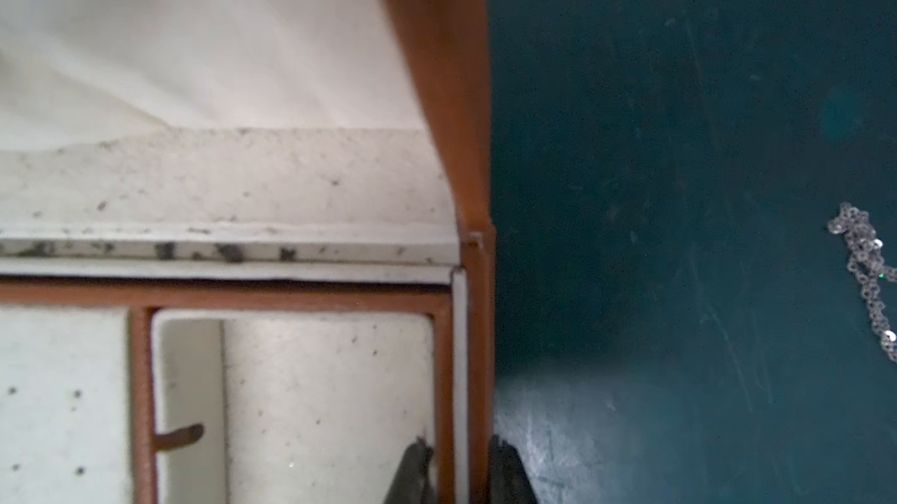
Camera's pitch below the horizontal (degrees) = 82
